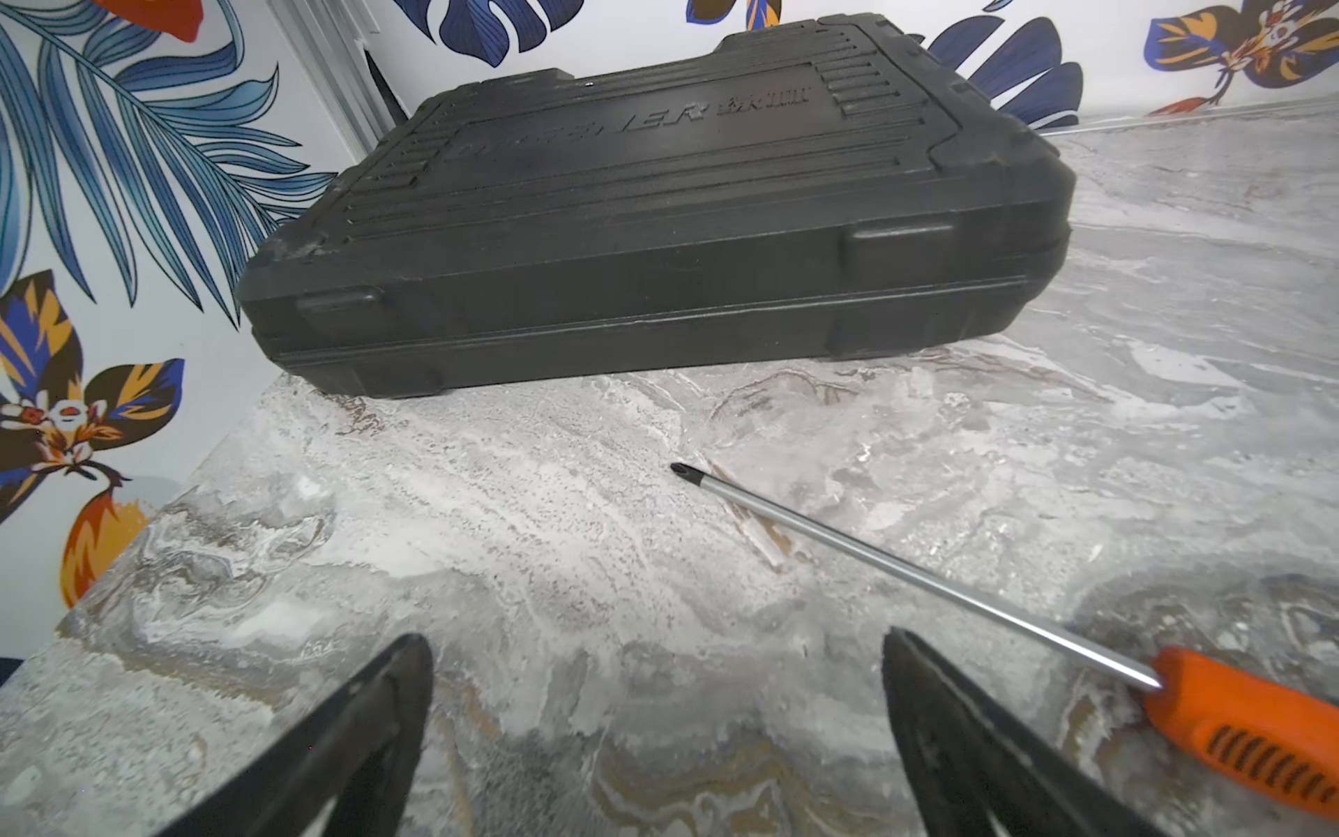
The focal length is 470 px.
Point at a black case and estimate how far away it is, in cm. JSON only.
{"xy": [788, 196], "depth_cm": 18.4}
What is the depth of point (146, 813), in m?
0.15
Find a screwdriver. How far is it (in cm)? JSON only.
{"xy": [1211, 713], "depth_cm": 10.8}
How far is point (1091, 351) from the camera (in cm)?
20.3
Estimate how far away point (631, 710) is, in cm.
14.6
